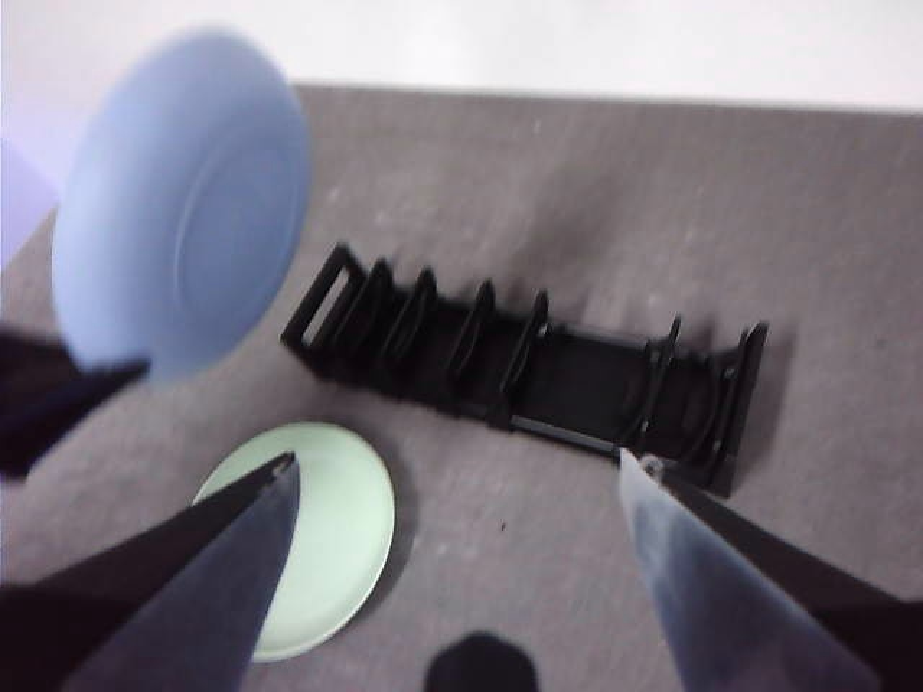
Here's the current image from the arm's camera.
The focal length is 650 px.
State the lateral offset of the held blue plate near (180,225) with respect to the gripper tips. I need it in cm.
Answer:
14.9 cm to the left
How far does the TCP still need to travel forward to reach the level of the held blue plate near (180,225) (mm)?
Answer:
218 mm
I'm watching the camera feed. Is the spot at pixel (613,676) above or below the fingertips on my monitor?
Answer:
below
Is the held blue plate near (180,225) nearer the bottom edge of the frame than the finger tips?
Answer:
no
